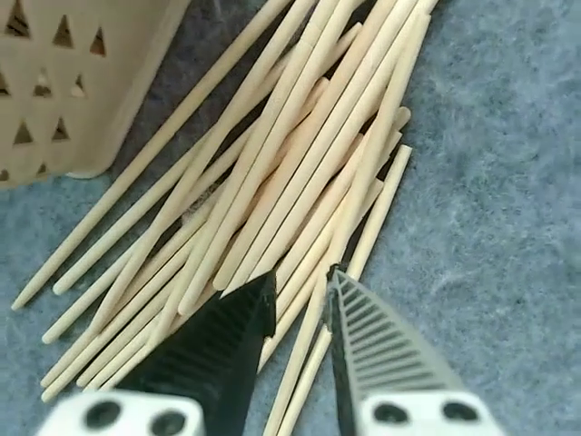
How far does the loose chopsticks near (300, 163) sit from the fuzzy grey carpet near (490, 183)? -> Somewhere around 2.7 in.
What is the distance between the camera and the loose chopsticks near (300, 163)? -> I'd estimate 6.0 in.
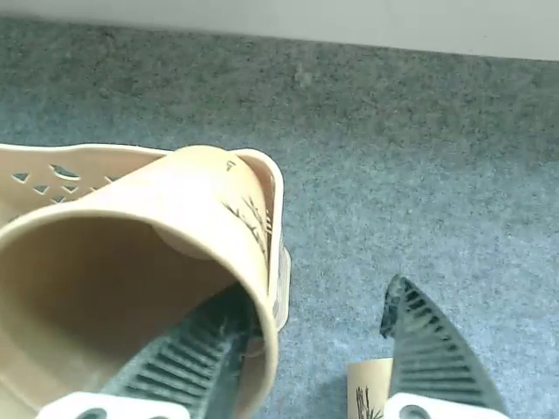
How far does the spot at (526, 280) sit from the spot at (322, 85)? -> Somewhere around 9.1 in.
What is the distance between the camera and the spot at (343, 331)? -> I'd estimate 11.5 in.
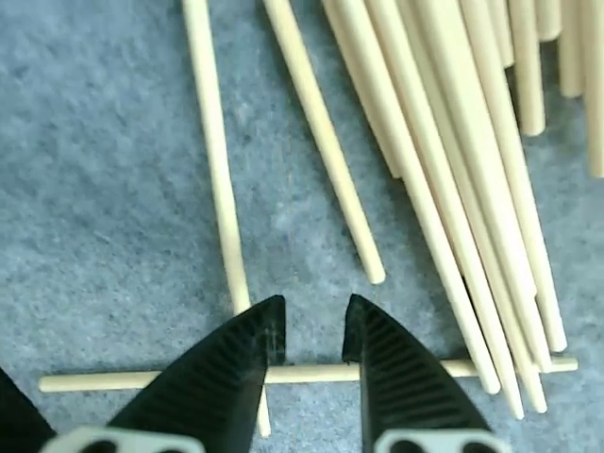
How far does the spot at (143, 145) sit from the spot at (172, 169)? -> Somewhere around 0.4 in.
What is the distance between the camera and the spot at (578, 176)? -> I'd estimate 4.8 in.
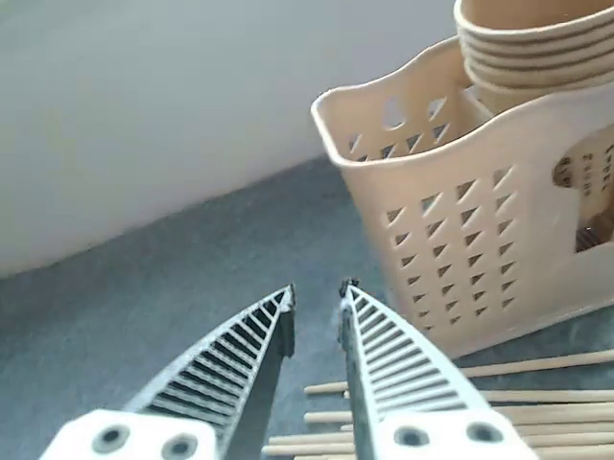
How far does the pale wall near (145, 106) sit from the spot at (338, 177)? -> Somewhere around 7.8 in.
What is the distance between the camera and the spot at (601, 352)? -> I'd estimate 9.3 in.
